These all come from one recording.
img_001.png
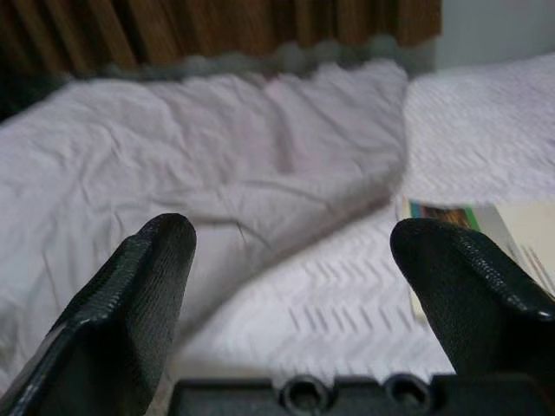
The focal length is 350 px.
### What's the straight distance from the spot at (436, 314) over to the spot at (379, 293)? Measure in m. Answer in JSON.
{"answer_m": 0.306}

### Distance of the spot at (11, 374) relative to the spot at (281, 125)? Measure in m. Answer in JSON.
{"answer_m": 0.582}

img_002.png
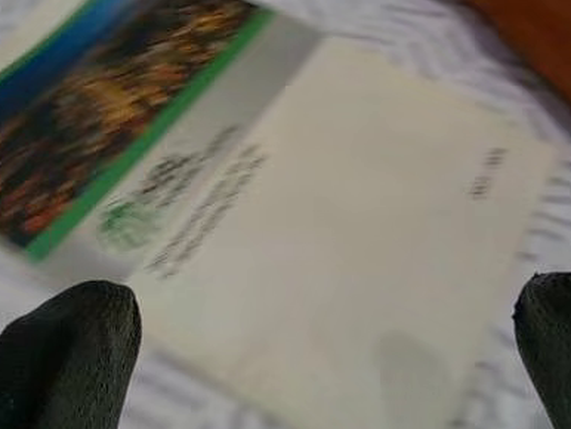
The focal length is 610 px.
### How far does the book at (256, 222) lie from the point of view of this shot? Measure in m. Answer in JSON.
{"answer_m": 0.243}

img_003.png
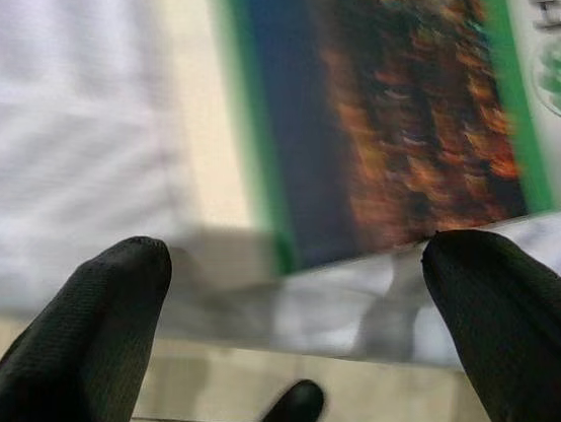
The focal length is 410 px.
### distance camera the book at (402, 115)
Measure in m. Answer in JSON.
{"answer_m": 0.102}

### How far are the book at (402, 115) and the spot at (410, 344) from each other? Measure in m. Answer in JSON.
{"answer_m": 0.067}

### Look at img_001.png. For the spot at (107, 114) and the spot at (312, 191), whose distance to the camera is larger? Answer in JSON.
{"answer": "spot at (107, 114)"}

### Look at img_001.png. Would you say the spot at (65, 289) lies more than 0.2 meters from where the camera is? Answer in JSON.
{"answer": true}

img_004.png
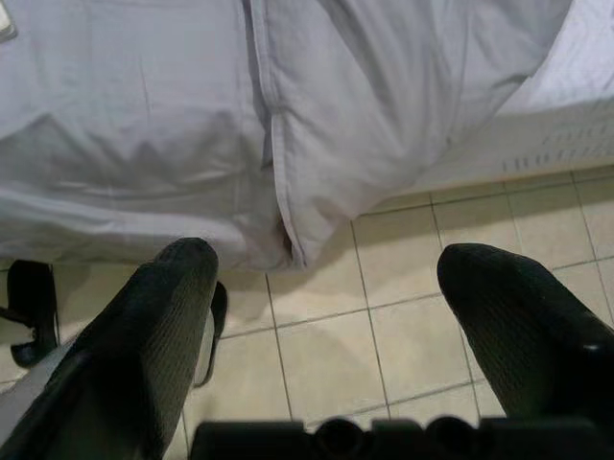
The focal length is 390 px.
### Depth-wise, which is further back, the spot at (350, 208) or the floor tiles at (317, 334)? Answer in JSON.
{"answer": "floor tiles at (317, 334)"}

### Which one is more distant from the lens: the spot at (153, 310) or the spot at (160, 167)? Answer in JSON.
{"answer": "spot at (160, 167)"}

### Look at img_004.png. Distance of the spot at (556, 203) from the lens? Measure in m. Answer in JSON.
{"answer_m": 0.839}

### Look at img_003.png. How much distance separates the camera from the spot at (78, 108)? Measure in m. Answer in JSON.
{"answer_m": 0.096}

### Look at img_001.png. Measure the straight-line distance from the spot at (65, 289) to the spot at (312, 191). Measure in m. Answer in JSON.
{"answer_m": 0.314}

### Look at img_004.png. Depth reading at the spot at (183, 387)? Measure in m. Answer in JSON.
{"answer_m": 0.078}

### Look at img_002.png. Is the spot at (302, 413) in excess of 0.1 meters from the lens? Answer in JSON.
{"answer": true}

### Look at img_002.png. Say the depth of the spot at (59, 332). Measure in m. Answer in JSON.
{"answer_m": 0.076}

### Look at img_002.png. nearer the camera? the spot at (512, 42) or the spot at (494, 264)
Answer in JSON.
{"answer": "spot at (494, 264)"}

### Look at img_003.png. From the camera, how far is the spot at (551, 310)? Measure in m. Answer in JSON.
{"answer_m": 0.063}

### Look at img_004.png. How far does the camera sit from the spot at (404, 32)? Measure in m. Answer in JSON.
{"answer_m": 0.266}

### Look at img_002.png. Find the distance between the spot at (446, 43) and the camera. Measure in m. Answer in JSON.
{"answer_m": 0.316}

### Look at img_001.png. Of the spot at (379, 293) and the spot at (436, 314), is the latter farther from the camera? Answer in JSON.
{"answer": false}

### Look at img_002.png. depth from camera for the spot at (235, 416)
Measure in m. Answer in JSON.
{"answer_m": 0.203}

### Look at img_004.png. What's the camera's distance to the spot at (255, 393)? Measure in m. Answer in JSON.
{"answer_m": 0.666}

